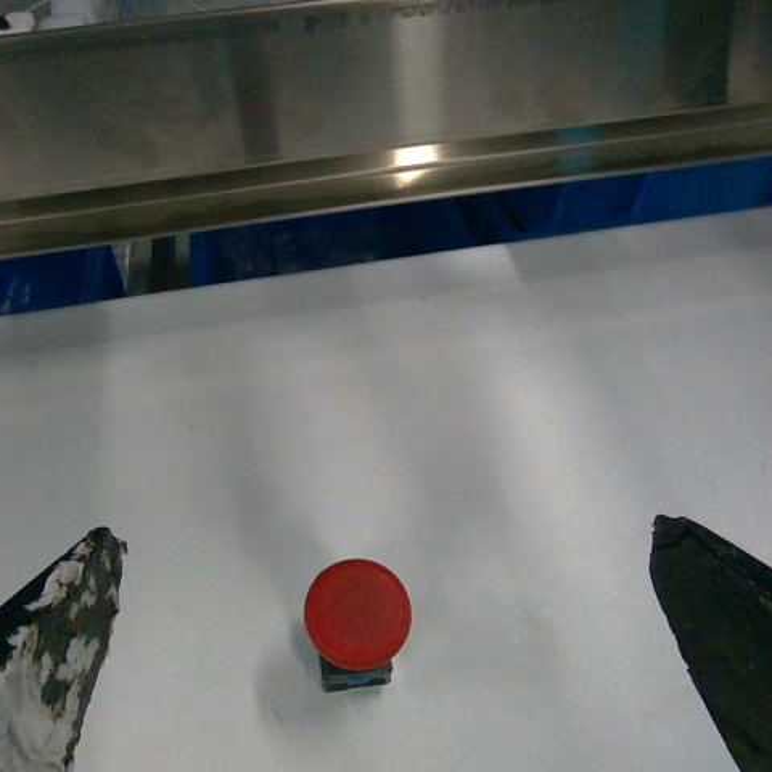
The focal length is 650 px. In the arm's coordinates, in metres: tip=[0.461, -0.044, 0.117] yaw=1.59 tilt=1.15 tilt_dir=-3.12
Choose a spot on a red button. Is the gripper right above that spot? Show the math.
Red button: pixel (357, 618)
Going straight down, the gripper lands at: (380, 738)
Error right in the image ≈ -0.006 m
Error up in the image ≈ 0.028 m
Image right, in the arm's axes = (cos(yaw), sin(yaw)) = (cos(1.59), sin(1.59)) = (-0.019, 1.000)
Image up, in the arm's axes = (-sin(yaw), cos(yaw)) = (-1.000, -0.019)
Move = error right × image right + error up × image up = -0.006 × (-0.019, 1.000) + 0.028 × (-1.000, -0.019) = (-0.028, -0.007) m
Goal = tip + move = (0.461, -0.044) + (-0.028, -0.007) = (0.433, -0.051) m
Length of the move = √((-0.028)² + (-0.007)²) = 0.029 m
Lined up (within 0.02 m)? 0.029 ≥ 0.02, so no
